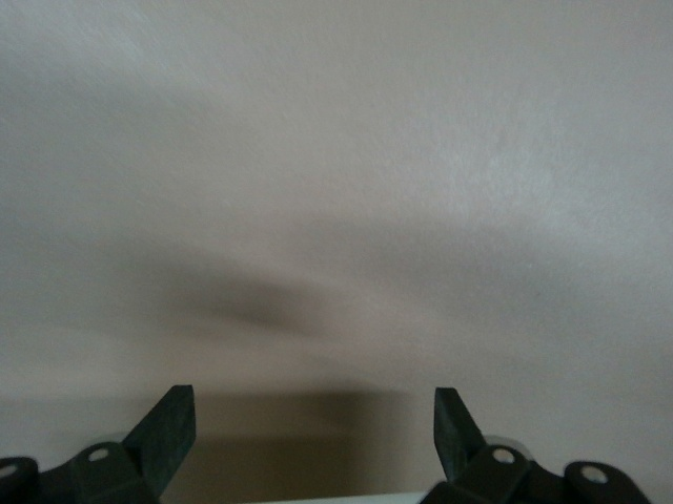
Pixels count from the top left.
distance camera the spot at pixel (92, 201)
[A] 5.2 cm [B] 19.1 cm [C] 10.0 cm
B
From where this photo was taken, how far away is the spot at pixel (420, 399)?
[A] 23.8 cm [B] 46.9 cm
A
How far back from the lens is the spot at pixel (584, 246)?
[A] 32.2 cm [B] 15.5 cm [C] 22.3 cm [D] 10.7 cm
C
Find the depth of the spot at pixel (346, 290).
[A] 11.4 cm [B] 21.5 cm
B
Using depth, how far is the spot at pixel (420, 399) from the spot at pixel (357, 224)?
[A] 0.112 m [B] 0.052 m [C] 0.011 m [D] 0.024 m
A
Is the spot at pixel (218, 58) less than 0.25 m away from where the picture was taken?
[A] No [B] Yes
B
